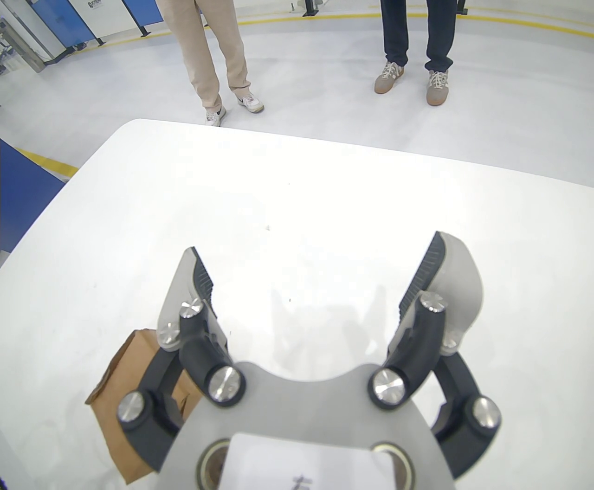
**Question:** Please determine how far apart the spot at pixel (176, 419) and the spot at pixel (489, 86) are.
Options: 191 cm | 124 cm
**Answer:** 191 cm

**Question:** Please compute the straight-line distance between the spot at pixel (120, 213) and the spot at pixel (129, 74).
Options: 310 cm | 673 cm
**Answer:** 310 cm

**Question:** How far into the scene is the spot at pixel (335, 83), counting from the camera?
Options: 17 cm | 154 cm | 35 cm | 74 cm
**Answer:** 154 cm

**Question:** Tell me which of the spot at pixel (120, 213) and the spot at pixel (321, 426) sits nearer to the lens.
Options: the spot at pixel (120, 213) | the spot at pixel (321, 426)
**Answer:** the spot at pixel (321, 426)

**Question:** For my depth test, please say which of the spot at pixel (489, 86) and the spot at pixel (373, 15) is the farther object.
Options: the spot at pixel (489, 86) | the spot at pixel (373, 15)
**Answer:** the spot at pixel (373, 15)

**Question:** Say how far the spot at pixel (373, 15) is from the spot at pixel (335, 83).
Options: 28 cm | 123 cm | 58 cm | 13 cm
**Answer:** 123 cm

